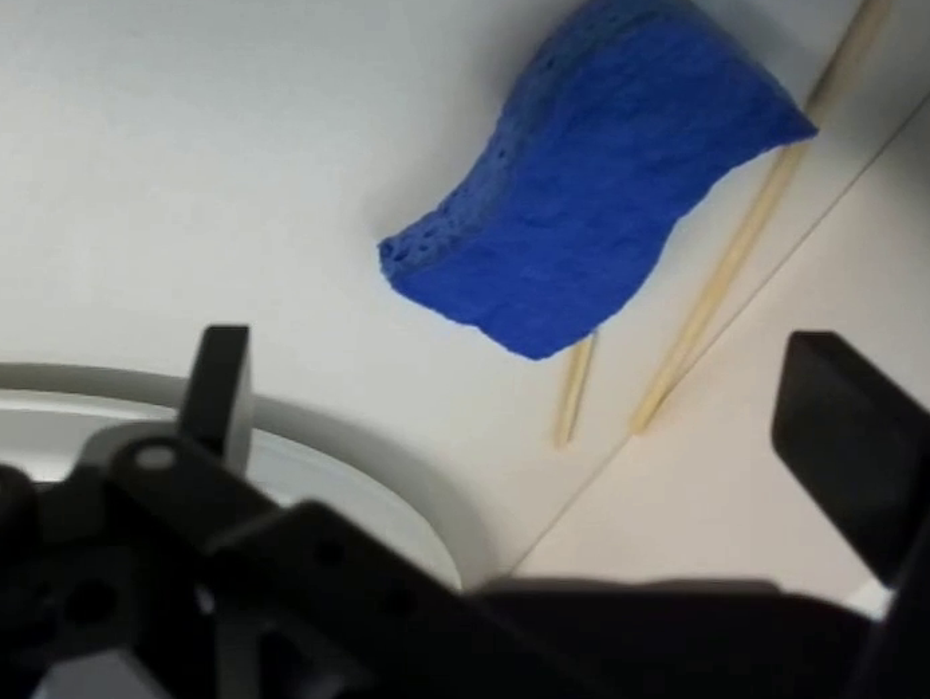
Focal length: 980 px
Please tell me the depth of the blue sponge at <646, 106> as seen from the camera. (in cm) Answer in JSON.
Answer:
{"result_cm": 25.5}
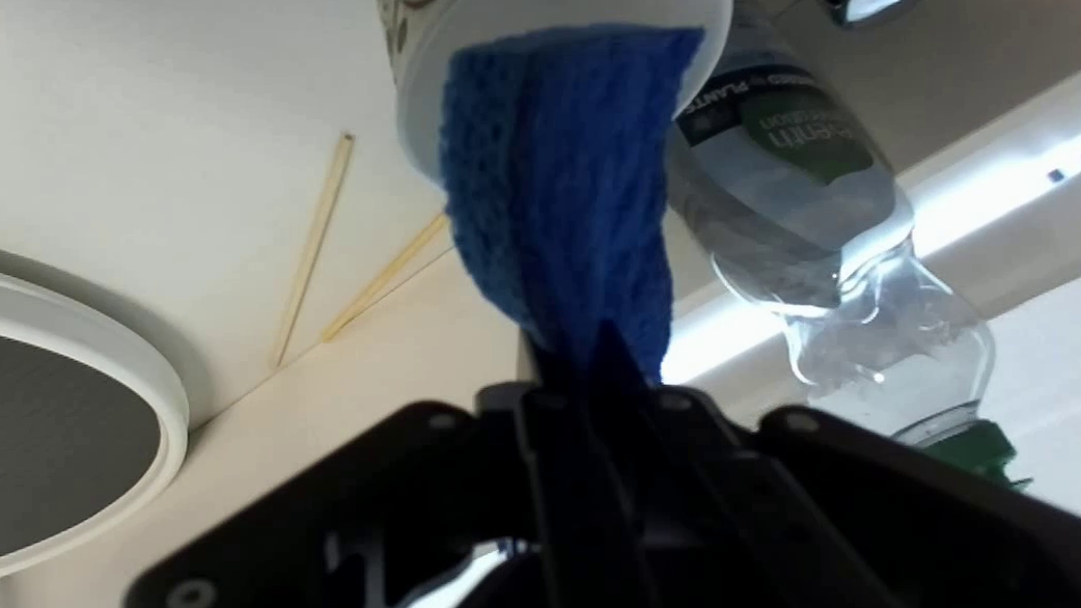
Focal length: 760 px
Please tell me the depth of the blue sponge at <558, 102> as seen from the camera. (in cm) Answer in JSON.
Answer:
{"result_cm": 13.4}
